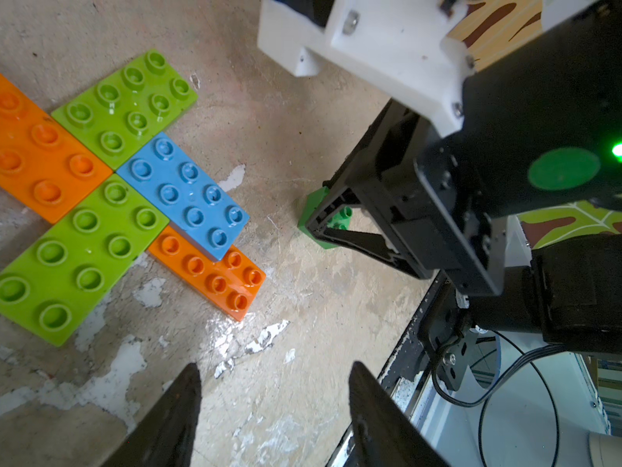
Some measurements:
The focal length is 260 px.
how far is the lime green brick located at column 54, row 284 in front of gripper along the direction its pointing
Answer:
Something like 2.0 centimeters.
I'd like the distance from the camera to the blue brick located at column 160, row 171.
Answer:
Around 13.4 centimeters.
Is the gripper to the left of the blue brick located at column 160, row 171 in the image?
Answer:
No
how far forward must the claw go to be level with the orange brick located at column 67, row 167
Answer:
Something like 4.9 centimeters.
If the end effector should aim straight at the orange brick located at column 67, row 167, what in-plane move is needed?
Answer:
That's 9.0 centimeters left and 6.0 centimeters up.
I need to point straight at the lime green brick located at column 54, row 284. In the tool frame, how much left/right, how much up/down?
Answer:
Move 8.7 centimeters left and 2.4 centimeters up.
